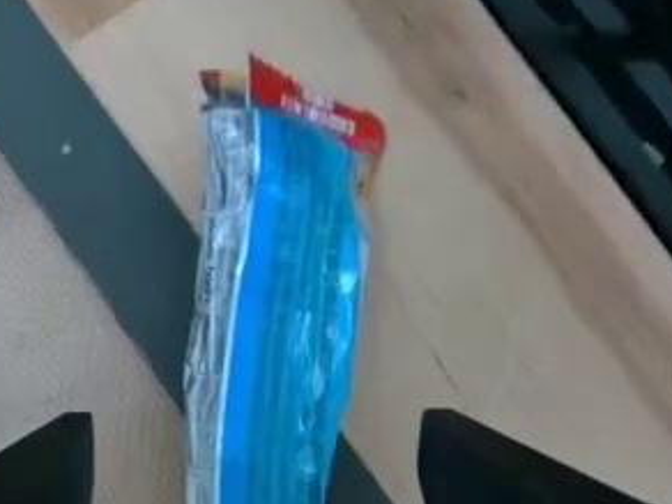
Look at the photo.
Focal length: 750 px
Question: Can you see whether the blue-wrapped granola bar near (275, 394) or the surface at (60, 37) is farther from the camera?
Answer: the surface at (60, 37)

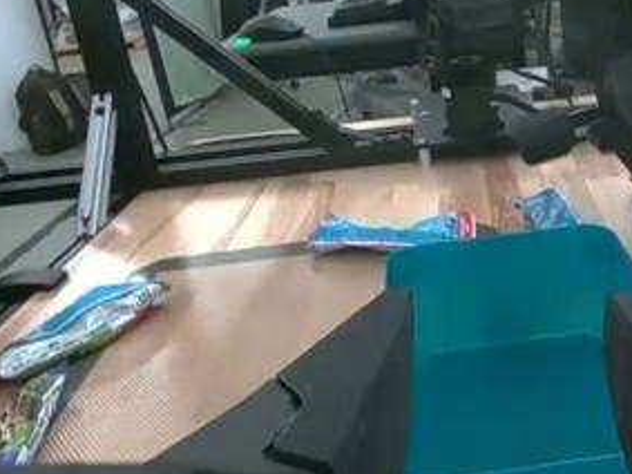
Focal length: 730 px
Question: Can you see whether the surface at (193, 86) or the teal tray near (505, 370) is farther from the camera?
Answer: the surface at (193, 86)

